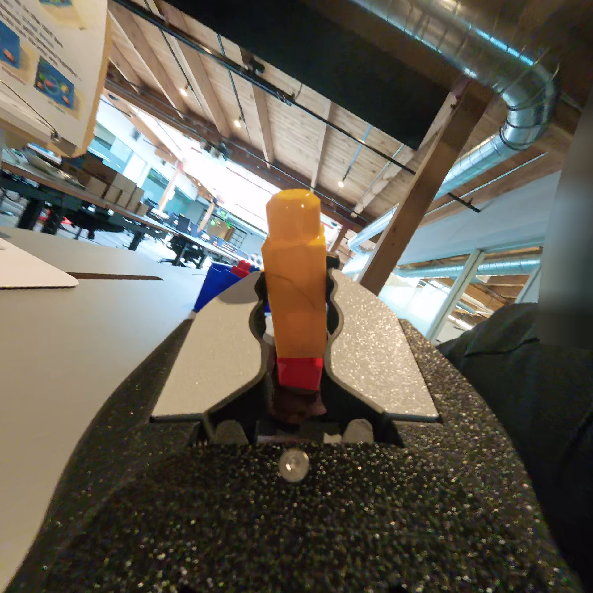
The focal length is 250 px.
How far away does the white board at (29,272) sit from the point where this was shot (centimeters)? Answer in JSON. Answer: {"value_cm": 29.6}
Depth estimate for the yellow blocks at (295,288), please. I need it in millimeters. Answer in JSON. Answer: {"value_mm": 128}
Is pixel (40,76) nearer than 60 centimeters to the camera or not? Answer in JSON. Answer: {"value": true}
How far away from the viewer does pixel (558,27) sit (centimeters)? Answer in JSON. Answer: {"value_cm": 159.2}
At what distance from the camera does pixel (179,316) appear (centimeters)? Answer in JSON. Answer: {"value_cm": 42.5}
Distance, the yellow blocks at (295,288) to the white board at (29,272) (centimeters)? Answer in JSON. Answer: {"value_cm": 36.0}
